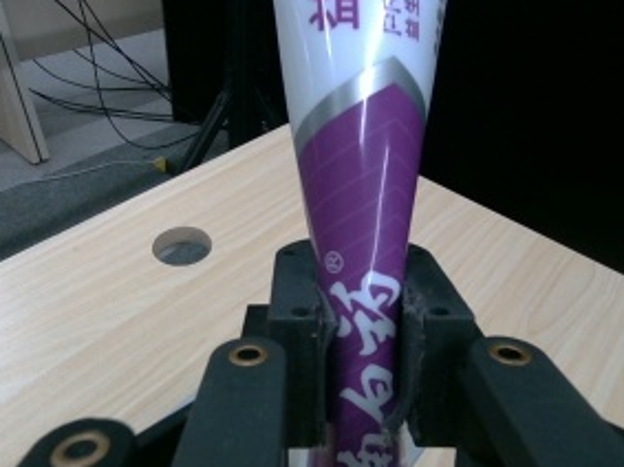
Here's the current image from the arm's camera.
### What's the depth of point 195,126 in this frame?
71.0 inches

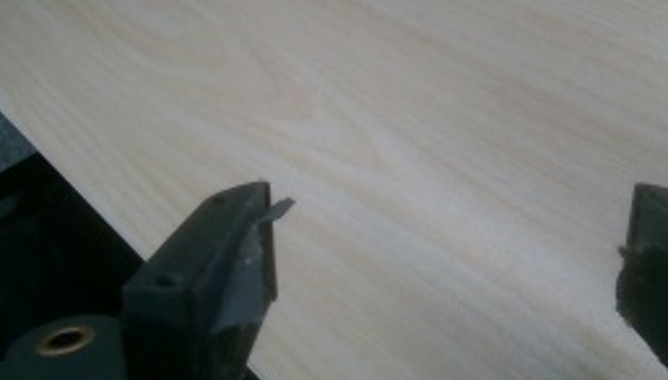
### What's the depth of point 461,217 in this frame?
5.8 inches

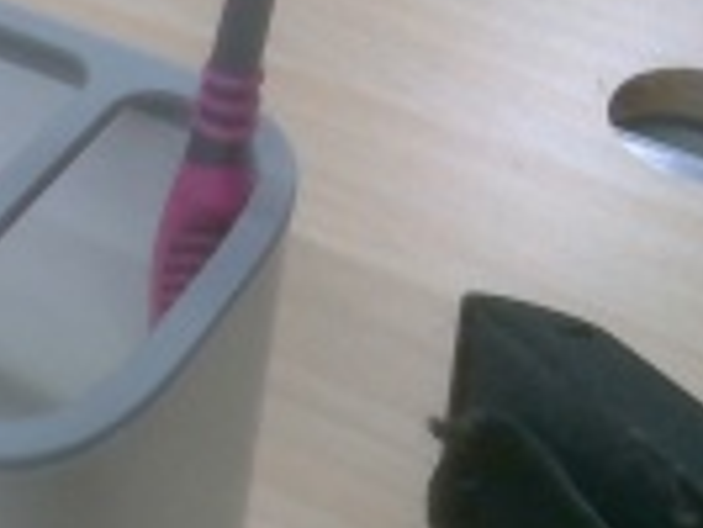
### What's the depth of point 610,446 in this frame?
3.3 inches

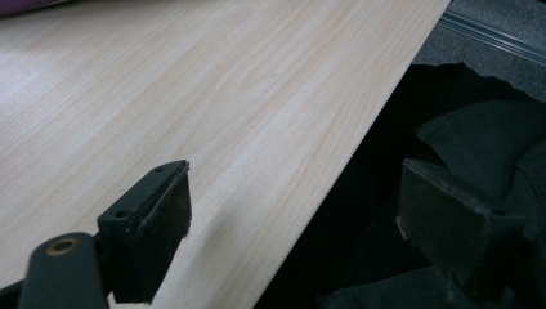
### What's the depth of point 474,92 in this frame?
12.8 inches

